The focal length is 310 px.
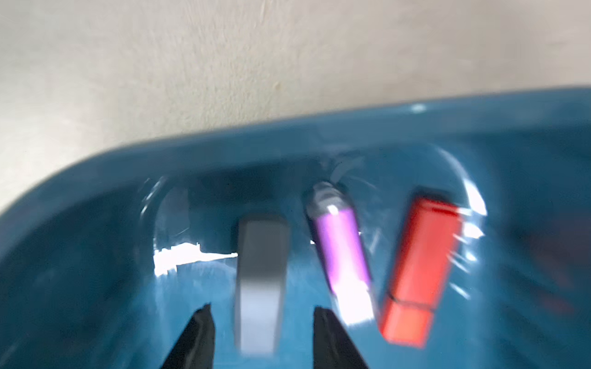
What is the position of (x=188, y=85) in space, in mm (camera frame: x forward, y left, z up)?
(96, 35, 31)

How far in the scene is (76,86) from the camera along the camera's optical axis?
0.09 metres

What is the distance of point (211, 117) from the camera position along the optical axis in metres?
0.10

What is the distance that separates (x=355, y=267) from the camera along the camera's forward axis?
0.12m

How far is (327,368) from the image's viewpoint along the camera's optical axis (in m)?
0.08

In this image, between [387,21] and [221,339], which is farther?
[221,339]

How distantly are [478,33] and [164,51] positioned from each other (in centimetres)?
10.0

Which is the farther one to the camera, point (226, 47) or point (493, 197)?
point (493, 197)

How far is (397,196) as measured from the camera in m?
0.12

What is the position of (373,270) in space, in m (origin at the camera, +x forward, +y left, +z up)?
(0.124, -0.029, -0.030)

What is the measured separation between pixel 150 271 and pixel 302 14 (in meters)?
0.10

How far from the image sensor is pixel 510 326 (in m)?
0.13

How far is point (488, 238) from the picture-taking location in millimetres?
123

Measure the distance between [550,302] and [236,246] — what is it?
0.11 m

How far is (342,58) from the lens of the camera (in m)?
0.10

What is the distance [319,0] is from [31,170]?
110 millimetres

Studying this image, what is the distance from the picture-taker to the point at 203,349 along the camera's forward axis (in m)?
0.08

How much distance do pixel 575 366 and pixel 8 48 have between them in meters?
0.20

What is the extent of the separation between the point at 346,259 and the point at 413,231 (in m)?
0.03

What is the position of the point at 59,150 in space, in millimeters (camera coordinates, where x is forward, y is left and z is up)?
(98, 80, 11)

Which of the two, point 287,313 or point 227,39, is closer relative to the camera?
point 227,39
